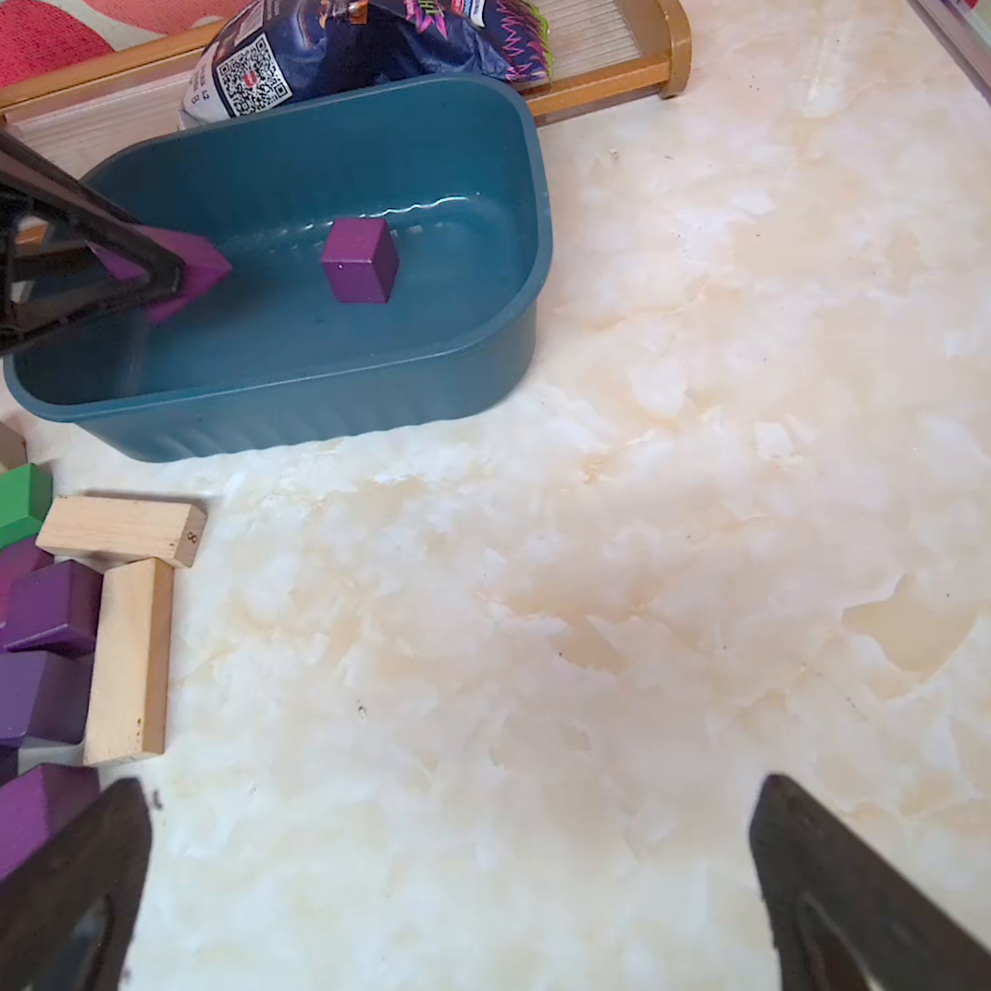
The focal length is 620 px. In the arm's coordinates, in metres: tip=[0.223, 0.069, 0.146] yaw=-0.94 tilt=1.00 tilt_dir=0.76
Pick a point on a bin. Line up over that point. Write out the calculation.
Bin: pixel (322, 394)
Spot straight below the gripper: (526, 834)
Gap right in the picture ≈ -0.071 m
Gap up in the picture ≈ 0.146 m
Picture right, in the arm's axes = (cos(yaw), sin(yaw)) = (cos(-0.94), sin(-0.94)) = (0.590, -0.808)
Picture up, in the arm's axes = (-sin(yaw), cos(yaw)) = (0.808, 0.590)
Move = gap right · picture right + gap up · picture up = -0.071 · (0.590, -0.808) + 0.146 · (0.808, 0.590) = (0.076, 0.144) m
Goal = tip + move = (0.223, 0.069) + (0.076, 0.144) = (0.299, 0.213) m
Length of the move = √(0.076² + 0.144²) = 0.163 m
Lined up before moving (within 0.02 m)? 0.163 ≥ 0.02, so no
